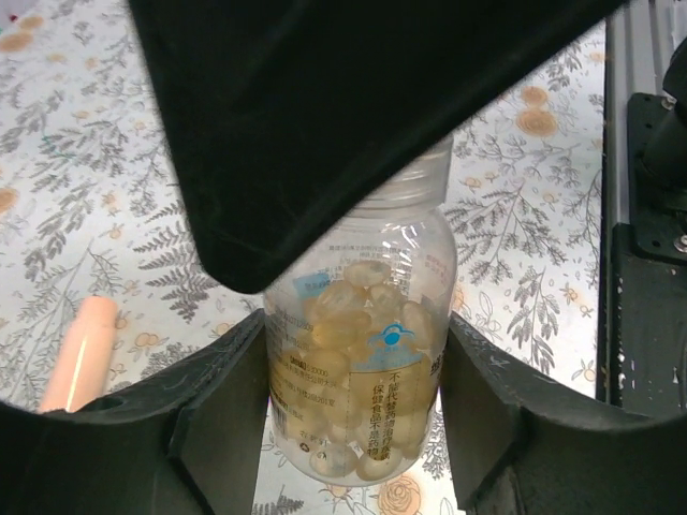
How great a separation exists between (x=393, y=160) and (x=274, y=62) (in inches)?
0.78

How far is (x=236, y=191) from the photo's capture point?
0.069 meters

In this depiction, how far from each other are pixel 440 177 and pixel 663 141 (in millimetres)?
374

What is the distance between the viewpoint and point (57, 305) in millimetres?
369

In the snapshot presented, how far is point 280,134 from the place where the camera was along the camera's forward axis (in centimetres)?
6.4

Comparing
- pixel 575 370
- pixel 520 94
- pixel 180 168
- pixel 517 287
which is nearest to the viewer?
pixel 180 168

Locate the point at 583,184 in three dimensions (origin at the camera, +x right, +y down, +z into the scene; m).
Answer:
(0.217, -0.066, 0.408)

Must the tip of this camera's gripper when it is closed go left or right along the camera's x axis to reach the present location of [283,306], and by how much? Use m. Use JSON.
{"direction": "left", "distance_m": 0.018}

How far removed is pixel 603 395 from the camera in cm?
30.8

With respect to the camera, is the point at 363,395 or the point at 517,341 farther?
the point at 517,341

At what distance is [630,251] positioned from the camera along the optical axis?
0.365 m

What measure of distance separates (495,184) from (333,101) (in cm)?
38.1

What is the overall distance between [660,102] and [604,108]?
50 millimetres

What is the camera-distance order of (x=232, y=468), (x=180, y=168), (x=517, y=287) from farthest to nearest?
(x=517, y=287) → (x=232, y=468) → (x=180, y=168)

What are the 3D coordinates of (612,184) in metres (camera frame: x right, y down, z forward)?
(0.247, -0.067, 0.412)

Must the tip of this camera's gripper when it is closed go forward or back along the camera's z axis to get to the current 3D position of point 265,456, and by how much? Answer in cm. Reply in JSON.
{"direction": "forward", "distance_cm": 15.1}

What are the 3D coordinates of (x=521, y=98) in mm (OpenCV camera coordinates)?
(185, -166, 473)

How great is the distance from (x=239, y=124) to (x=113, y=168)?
1.438ft

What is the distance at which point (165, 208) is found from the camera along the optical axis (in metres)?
0.415

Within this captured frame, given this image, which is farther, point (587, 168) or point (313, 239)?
point (587, 168)

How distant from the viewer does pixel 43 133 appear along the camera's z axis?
18.74 inches

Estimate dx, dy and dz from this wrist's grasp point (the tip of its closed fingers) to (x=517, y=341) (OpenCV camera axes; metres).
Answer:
(0.124, 0.041, 0.183)

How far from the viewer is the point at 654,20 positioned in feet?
1.750

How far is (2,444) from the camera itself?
40mm

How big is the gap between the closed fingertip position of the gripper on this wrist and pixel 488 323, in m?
0.221

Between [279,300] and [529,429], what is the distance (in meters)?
0.063

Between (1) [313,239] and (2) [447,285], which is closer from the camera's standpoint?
(1) [313,239]
